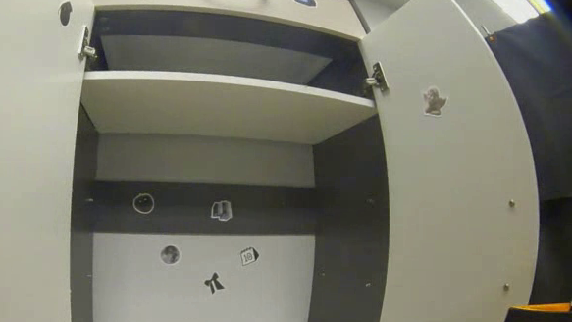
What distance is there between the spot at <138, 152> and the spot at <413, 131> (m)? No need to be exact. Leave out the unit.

0.48

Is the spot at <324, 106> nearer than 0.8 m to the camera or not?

yes

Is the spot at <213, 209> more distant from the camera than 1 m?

no

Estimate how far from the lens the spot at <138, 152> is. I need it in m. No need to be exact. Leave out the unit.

0.56

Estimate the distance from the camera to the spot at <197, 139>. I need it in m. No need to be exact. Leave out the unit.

0.60

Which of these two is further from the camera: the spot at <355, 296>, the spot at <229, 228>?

spot at <229, 228>

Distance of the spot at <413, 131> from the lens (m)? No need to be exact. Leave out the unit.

0.43

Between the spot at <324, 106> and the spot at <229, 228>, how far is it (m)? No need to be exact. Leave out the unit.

0.32

